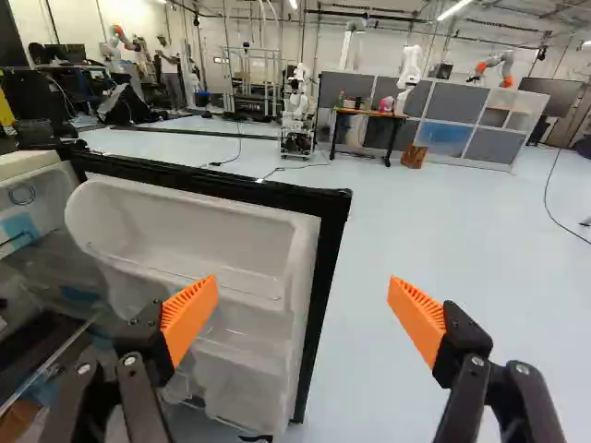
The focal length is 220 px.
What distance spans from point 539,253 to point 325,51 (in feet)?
25.025

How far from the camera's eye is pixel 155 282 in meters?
0.382

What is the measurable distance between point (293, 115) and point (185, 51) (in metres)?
6.423

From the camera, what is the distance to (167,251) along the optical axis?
1.343 ft

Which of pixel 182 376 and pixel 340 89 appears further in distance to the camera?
pixel 340 89

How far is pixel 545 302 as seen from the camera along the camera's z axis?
4.219ft

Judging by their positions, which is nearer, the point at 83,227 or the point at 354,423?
the point at 83,227

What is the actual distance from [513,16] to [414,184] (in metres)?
6.864

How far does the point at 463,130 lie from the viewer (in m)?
3.451

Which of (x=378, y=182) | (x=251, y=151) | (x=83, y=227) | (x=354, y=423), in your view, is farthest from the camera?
(x=251, y=151)

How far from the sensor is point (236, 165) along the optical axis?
2.800 meters

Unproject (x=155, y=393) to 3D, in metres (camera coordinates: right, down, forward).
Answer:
(-0.062, 0.067, 0.089)

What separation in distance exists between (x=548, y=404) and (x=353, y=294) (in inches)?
46.33

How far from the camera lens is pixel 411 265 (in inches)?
57.67

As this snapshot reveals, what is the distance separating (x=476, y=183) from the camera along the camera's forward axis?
3076 millimetres

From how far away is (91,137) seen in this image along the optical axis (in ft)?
11.147

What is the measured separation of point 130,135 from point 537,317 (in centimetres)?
527.9

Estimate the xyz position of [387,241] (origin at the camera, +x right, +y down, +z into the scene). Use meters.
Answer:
(0.631, 0.075, 1.682)

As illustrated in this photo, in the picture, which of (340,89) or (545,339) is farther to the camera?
(340,89)

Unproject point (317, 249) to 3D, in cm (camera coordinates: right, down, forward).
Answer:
(2.0, 2.9, 35.1)

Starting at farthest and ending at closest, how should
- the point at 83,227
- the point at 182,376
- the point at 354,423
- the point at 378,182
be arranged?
1. the point at 378,182
2. the point at 354,423
3. the point at 182,376
4. the point at 83,227

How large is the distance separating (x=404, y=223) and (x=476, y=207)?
3.613 ft

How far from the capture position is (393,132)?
10.710 feet
